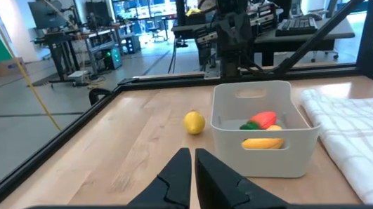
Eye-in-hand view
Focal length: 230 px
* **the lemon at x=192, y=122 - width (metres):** 0.04
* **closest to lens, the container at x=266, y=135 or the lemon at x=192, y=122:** container
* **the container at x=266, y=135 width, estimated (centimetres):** 13
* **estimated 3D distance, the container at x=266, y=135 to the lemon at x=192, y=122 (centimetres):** 17
